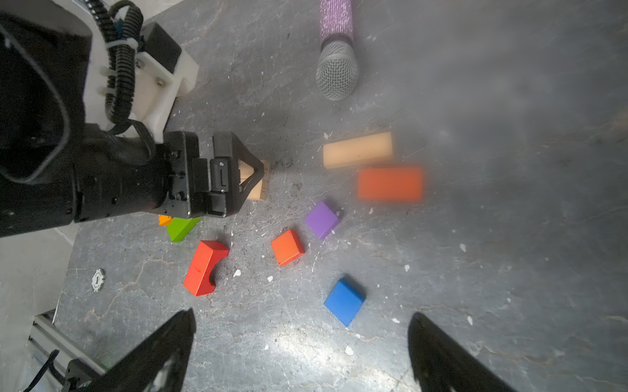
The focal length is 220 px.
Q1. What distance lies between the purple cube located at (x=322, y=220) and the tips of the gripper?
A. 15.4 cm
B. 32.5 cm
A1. A

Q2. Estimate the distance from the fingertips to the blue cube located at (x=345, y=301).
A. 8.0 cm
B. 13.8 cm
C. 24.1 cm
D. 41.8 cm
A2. B

